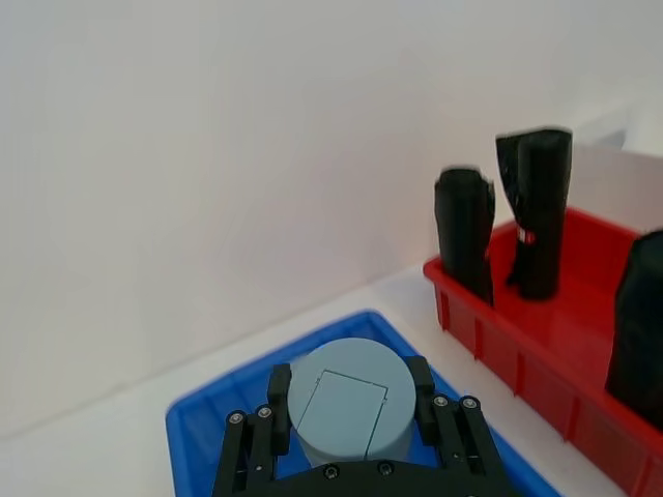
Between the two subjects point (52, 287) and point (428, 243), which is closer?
point (52, 287)

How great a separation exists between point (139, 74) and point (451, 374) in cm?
35.7

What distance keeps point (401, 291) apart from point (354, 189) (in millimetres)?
130

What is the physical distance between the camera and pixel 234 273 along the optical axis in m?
0.41

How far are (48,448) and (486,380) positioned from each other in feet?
1.30

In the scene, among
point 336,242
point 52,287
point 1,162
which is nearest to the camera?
point 1,162

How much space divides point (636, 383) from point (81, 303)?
0.42 metres

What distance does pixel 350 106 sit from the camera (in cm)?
39.4

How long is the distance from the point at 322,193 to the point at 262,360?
182mm

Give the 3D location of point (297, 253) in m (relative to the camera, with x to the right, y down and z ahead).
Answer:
(-0.038, 0.011, 0.435)

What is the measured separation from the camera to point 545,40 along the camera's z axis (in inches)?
17.83

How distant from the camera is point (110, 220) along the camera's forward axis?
1.135 feet

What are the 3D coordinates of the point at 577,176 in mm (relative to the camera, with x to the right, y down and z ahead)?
(276, -75, 457)

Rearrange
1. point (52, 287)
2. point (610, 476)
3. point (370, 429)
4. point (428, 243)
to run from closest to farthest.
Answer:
point (370, 429)
point (610, 476)
point (52, 287)
point (428, 243)

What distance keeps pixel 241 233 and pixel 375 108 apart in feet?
0.59

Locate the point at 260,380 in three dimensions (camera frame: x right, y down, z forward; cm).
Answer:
(-5.5, 10.5, 31.1)

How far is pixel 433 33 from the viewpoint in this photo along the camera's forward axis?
398 mm

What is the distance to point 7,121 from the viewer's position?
29.2 cm

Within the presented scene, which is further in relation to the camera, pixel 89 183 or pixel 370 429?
pixel 89 183

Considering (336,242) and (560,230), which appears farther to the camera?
(336,242)

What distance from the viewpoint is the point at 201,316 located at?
0.42m

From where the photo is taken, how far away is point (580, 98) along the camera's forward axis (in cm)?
51.1

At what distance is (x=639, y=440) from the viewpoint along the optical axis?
8.46 inches
